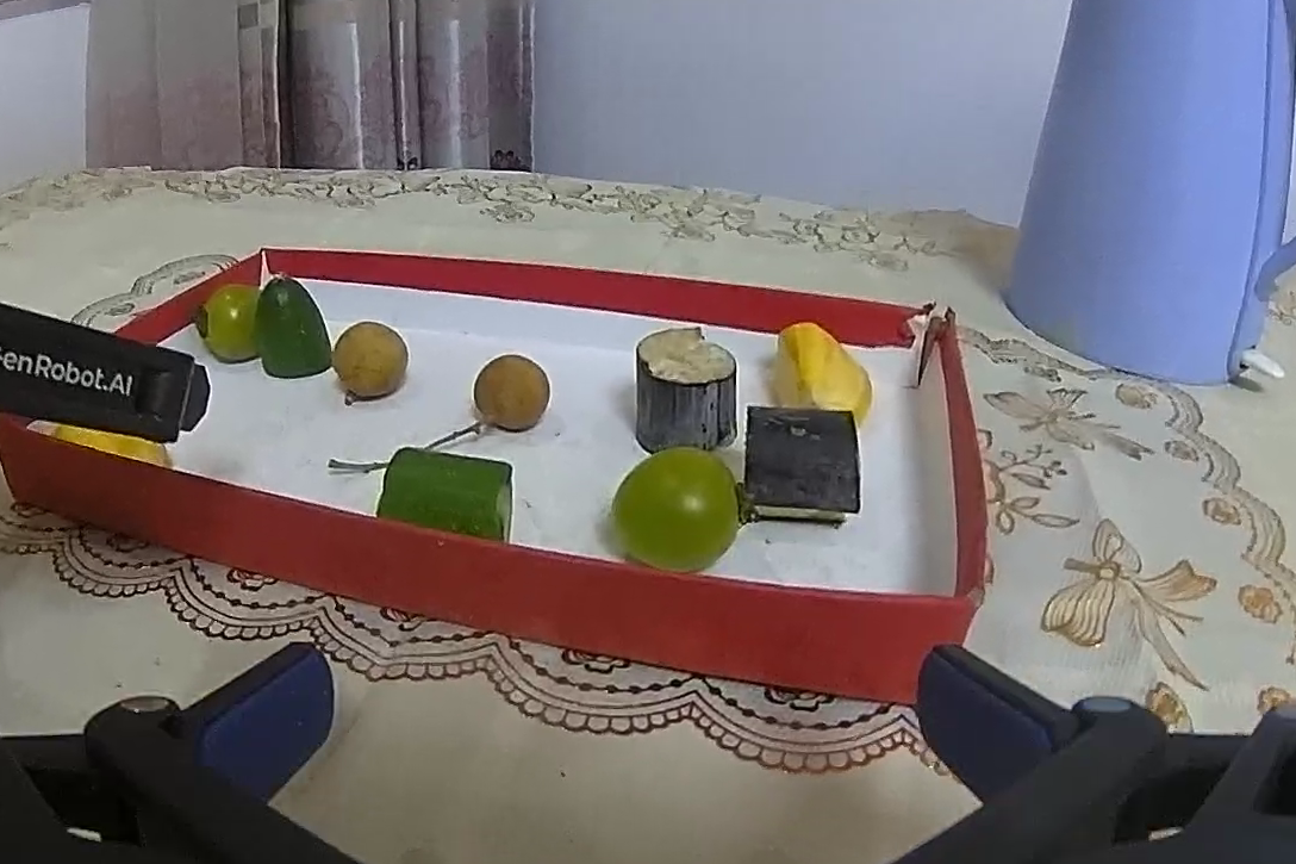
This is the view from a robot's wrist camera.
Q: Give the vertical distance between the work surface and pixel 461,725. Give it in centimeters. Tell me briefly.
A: Its height is 0.0 cm.
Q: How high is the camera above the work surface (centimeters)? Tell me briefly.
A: The camera is at 16.3 cm.
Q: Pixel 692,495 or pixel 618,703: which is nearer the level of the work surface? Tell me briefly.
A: It's pixel 618,703.
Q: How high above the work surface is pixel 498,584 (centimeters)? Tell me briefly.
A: Its height is 2.3 cm.
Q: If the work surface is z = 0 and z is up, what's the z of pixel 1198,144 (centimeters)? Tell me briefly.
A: Its height is 11.9 cm.
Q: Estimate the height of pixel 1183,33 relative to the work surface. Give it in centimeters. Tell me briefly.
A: It's 17.3 cm up.
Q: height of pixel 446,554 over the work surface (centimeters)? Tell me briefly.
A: It's 3.0 cm up.
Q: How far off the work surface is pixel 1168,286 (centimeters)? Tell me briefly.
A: It's 4.5 cm up.
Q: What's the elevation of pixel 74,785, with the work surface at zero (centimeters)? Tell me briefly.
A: Its height is 9.0 cm.
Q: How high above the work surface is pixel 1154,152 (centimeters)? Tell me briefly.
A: Its height is 10.9 cm.
